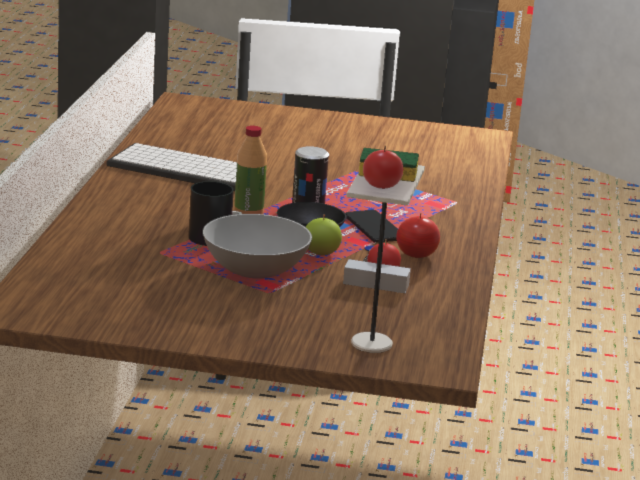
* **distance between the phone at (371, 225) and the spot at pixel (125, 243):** 0.48 m.
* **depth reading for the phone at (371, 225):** 3.13 m.
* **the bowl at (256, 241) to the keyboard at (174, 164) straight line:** 0.45 m.
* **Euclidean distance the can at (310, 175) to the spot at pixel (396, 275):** 0.38 m.
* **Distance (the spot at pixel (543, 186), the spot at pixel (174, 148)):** 2.48 m.
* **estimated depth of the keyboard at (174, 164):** 3.35 m.
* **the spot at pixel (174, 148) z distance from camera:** 3.49 m.
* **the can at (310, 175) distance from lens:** 3.14 m.
